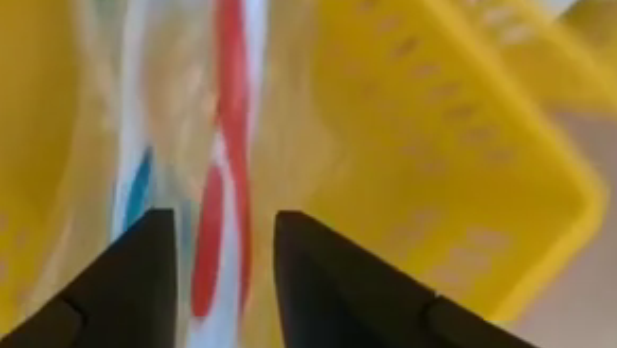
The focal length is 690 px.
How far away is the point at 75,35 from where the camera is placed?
0.572ft

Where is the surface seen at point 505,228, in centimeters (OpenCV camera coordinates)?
(4.5, 1.2, 17.5)

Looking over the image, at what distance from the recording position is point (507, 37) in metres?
0.167

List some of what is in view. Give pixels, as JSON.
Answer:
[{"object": "clear-wrapped red-and-white toothbrush", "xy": [215, 100]}]

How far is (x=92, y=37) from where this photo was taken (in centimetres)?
16.4

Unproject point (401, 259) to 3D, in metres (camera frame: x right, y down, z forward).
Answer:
(0.023, 0.022, 0.190)

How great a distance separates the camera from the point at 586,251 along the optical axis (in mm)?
237

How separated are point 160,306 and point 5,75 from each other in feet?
0.380

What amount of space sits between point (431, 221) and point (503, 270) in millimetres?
31

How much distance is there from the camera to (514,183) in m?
0.178

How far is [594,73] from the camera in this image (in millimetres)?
167

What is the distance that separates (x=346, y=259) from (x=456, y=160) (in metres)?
0.107

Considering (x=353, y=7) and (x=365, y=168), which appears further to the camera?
(x=365, y=168)

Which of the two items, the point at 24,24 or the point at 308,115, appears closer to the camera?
the point at 24,24

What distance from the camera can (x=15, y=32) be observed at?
0.560 ft

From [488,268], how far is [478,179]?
28mm

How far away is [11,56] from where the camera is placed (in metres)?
0.171

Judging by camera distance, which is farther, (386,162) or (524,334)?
(524,334)
